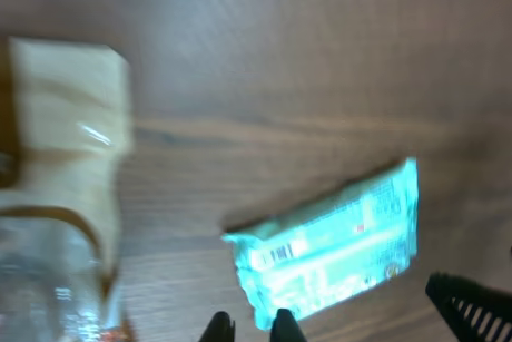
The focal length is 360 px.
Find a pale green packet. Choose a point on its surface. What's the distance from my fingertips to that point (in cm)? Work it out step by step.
Where the fingertips would meet: at (242, 329), depth ≈ 9.5 cm
Pale green packet: at (317, 254), depth ≈ 23.1 cm
Ahead = object depth − fingertip depth = 23.1 − 9.5 = 13.6 cm
Right of the fingertips ≈ 4.7 cm
Down from the fingertips ≈ 0.0 cm
Straight-line distance = √(ahead² + right² + down²) = √(13.6² + 4.7² + 0.0²) = 14.4 cm
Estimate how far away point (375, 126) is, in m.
0.24
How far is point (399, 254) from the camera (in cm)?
24.9
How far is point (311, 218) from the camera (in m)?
0.22
